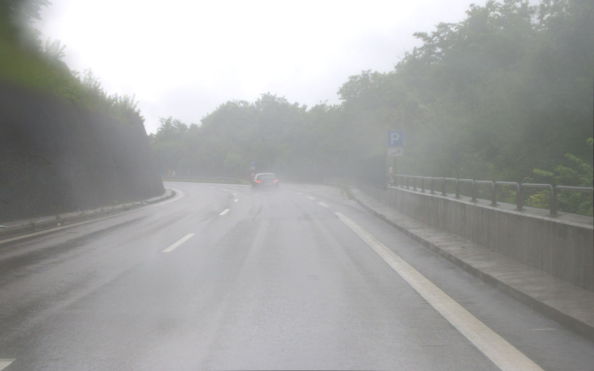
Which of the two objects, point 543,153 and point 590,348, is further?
point 543,153

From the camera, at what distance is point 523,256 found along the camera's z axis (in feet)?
50.6

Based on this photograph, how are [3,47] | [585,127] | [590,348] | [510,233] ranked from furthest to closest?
1. [3,47]
2. [585,127]
3. [510,233]
4. [590,348]

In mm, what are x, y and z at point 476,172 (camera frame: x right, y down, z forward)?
(7479, -381, 43595)

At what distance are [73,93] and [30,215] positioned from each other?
16.5m

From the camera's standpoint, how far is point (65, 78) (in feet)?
149

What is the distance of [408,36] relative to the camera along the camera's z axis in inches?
1503

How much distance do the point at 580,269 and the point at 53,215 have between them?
79.5 feet

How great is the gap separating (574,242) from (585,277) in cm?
68

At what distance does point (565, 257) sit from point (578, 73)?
54.7ft

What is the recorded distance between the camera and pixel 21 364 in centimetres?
844

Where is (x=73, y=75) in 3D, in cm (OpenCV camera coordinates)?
(-1025, -487, 4915)

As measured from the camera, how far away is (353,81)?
38587 mm

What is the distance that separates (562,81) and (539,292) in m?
18.8

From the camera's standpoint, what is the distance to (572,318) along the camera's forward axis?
1005cm

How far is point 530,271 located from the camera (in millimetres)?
14159

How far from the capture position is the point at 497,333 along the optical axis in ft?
32.3

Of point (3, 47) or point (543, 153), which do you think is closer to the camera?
point (543, 153)

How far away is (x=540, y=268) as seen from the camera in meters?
14.2

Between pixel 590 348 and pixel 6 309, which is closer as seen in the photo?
pixel 590 348

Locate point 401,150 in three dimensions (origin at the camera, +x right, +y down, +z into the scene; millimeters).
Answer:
(3881, -1135, 38605)

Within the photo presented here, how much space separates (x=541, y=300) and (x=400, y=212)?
27.3 metres

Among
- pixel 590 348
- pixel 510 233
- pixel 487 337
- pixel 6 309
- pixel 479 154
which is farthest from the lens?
pixel 479 154
